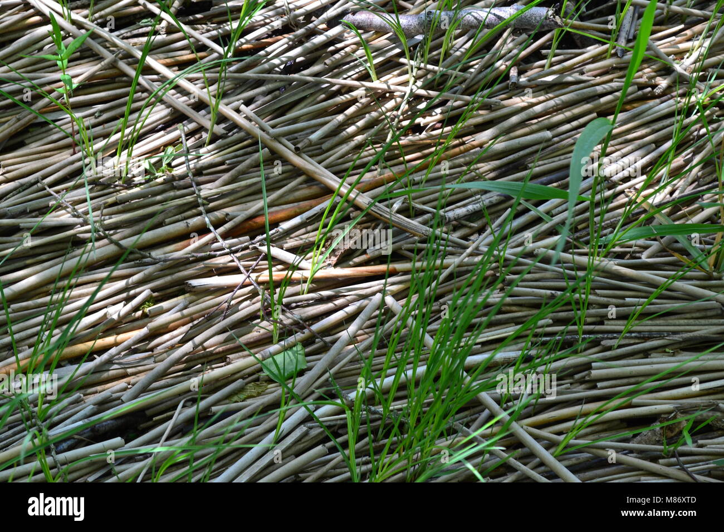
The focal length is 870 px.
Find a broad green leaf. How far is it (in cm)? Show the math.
Pixel: (578, 167)
Endpoints: (553, 261), (596, 118)
Span in the image = √((596 − 553)² + (261 − 118)²) = 149 px
True span ≈ 12.3 cm
Depth = focal length × true span ÷ span in the image = 870 × 12.3 ÷ 149 = 71.8 cm
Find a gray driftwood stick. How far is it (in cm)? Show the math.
Pixel: (456, 17)
Endpoints: (343, 19), (560, 19)
Span in the image = 560 − 343 = 217 px
True span ≈ 26.5 cm
Depth = focal length × true span ÷ span in the image = 870 × 26.5 ÷ 217 = 106.2 cm
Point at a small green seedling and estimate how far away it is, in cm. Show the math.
Pixel: (63, 54)
Endpoints: (51, 13), (65, 93)
Span in the image = √((65 − 51)² + (93 − 13)²) = 81 px
True span ≈ 9.0 cm
Depth = focal length × true span ÷ span in the image = 870 × 9.0 ÷ 81 = 96.7 cm
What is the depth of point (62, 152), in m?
1.005
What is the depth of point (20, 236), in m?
0.936
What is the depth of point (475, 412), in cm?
85.2
